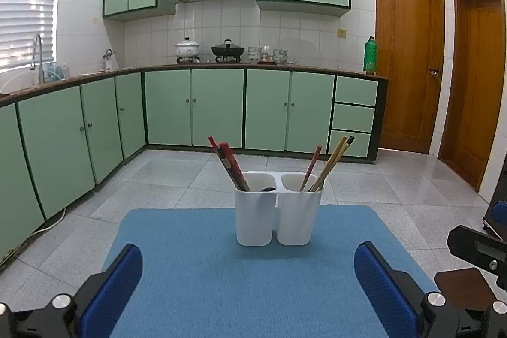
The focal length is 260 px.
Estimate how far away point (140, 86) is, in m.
2.188
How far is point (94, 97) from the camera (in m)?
1.527
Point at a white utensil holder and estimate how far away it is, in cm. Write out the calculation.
Location: (256, 205)
Endpoints: (235, 208), (318, 208)
Apparent size = 318 - 235 = 83 px
Physical size ≈ 14.4 cm
Depth = focal length · physical size / apparent size = 260 · 14.4 / 83 = 45.1 cm
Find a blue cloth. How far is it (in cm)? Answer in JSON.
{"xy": [230, 337], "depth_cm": 30.1}
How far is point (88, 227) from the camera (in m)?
1.277
